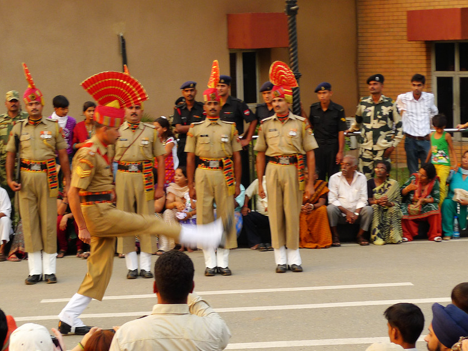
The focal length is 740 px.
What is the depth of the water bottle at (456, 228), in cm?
1052.3
